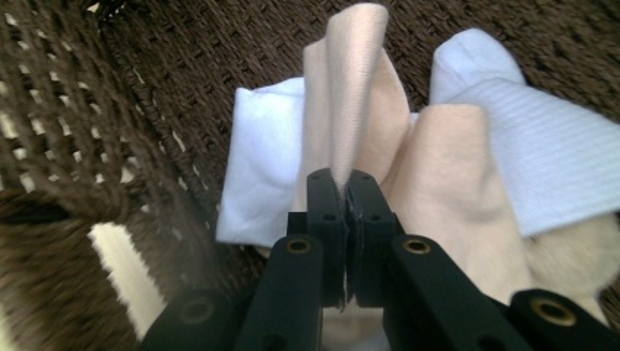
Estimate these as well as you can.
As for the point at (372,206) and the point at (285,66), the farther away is the point at (285,66).
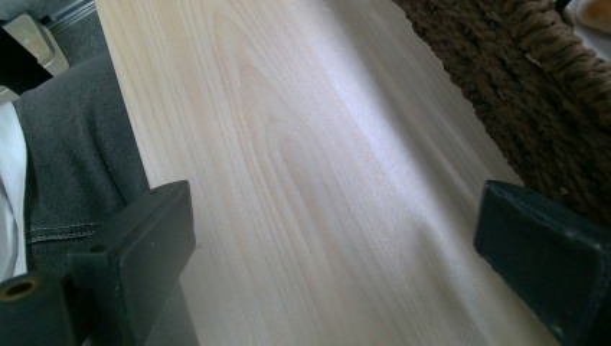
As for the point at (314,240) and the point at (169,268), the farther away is the point at (314,240).
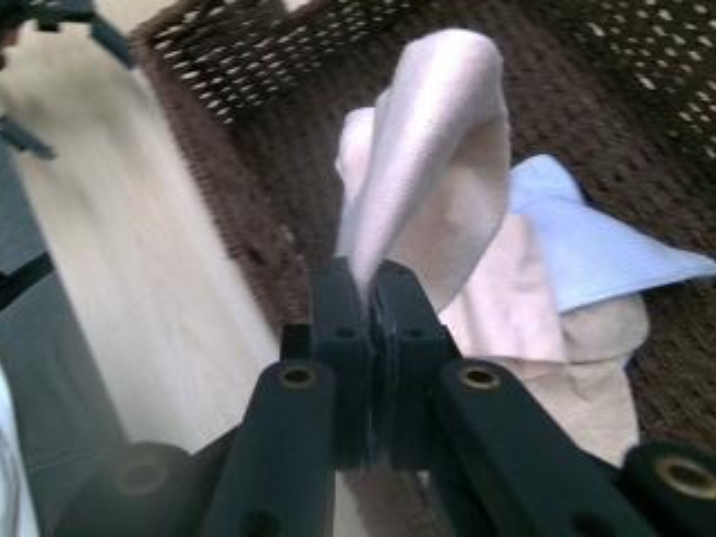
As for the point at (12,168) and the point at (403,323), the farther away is the point at (12,168).
